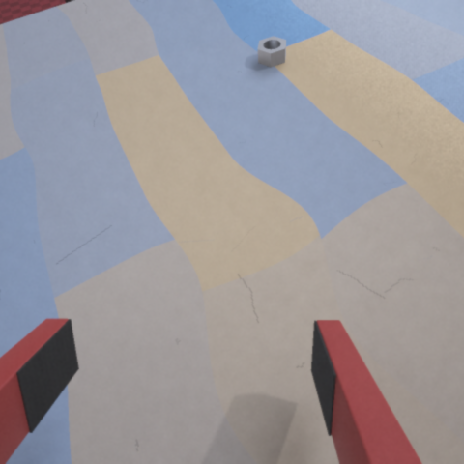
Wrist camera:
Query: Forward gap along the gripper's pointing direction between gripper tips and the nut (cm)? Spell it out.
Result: sixteen centimetres
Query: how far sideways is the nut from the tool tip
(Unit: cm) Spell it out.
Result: right three centimetres
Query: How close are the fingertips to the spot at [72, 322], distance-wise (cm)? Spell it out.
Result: seven centimetres
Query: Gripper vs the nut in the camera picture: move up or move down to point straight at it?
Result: up
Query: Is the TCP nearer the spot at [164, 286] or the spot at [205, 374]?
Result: the spot at [205, 374]
